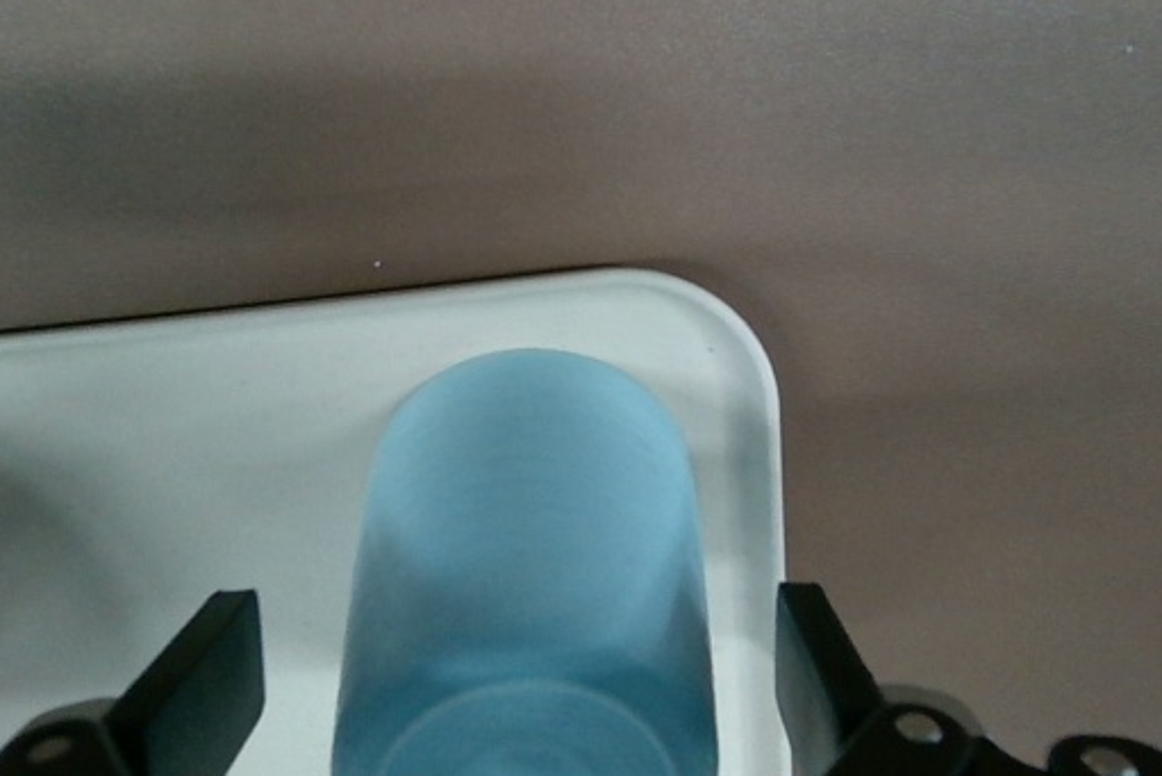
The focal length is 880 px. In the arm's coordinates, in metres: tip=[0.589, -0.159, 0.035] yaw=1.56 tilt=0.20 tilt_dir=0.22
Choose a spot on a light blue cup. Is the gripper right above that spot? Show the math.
Light blue cup: pixel (528, 665)
Where the gripper would land: (524, 483)
Offset right in the image ≈ 0.002 m
Offset up in the image ≈ 0.022 m, after correcting for the viewing angle (in raw pixels, the point is below the landing spot)
Image right, in the arm's axes = (cos(yaw), sin(yaw)) = (cos(1.56), sin(1.56)) = (0.011, 1.000)
Image up, in the arm's axes = (-sin(yaw), cos(yaw)) = (-1.000, 0.011)
Move = offset right × image right + offset up × image up = 0.002 × (0.011, 1.000) + 0.022 × (-1.000, 0.011) = (-0.022, 0.002) m
Target = tip + move = (0.589, -0.159) + (-0.022, 0.002) = (0.567, -0.157) m
Length of the move = √((-0.022)² + 0.002²) = 0.022 m
Lined up (within 0.02 m)? 0.022 ≥ 0.02, so no
